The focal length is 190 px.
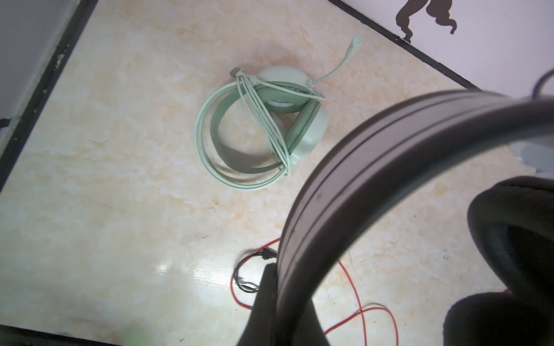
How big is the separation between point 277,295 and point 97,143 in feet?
1.277

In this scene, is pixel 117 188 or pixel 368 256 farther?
pixel 368 256

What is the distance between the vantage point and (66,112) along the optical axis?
11.98 inches

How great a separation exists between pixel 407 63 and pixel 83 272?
2.441 ft

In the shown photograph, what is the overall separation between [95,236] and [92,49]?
0.283 metres

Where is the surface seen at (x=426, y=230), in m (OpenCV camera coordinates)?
(0.345, 0.147, 0.457)

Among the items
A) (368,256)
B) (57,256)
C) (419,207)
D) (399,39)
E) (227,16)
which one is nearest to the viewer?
(57,256)

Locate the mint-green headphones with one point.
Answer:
(260, 135)

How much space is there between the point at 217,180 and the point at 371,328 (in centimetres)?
43.4

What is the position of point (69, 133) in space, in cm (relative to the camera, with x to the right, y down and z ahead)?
(-33.1, -4.6, 30.4)

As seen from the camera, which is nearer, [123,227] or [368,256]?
[123,227]

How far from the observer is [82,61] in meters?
0.313

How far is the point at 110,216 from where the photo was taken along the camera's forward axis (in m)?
0.311

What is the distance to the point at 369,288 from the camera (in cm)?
41.4

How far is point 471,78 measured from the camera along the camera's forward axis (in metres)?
0.534

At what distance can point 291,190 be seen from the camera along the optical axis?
384mm

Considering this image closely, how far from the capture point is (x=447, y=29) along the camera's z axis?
1.468 feet

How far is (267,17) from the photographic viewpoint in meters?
0.391
